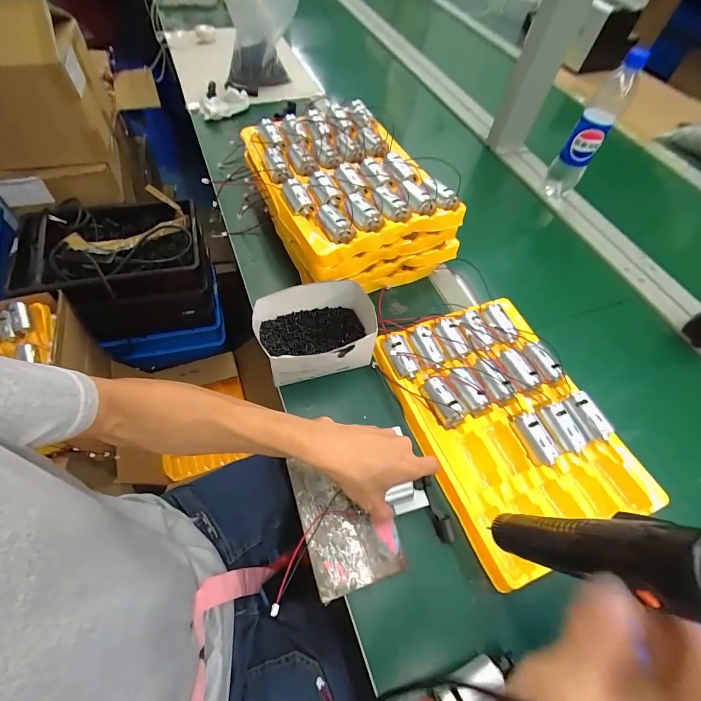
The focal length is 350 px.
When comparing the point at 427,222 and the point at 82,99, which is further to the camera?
the point at 82,99

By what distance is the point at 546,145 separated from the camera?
4.168 feet

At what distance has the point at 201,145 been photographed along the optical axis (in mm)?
740

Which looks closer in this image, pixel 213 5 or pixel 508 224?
pixel 508 224

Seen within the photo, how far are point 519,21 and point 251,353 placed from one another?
1.622 m

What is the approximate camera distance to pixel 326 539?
0.370m

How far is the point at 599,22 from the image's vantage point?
3.316 ft

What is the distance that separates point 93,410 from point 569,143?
34.32 inches

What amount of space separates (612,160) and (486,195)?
28.4 cm

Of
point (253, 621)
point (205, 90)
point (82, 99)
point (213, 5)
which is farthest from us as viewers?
point (213, 5)

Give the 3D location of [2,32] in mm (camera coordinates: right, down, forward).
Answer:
(-628, -572, 623)

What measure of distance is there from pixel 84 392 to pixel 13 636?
0.175 metres

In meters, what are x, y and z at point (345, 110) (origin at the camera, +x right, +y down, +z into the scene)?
(-0.011, -0.403, 0.603)

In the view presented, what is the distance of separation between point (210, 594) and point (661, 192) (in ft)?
4.199

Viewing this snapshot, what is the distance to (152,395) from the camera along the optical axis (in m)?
0.329

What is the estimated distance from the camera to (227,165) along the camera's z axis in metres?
0.699

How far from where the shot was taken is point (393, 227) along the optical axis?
46.6 cm

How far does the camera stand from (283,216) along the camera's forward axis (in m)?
0.498

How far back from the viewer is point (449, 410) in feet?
1.422

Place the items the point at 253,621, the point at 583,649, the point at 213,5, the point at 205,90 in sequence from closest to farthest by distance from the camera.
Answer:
the point at 583,649, the point at 253,621, the point at 205,90, the point at 213,5

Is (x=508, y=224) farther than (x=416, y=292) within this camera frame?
Yes

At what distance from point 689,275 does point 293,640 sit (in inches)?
53.55

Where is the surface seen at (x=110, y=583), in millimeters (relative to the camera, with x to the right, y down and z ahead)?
(-183, 177, 255)
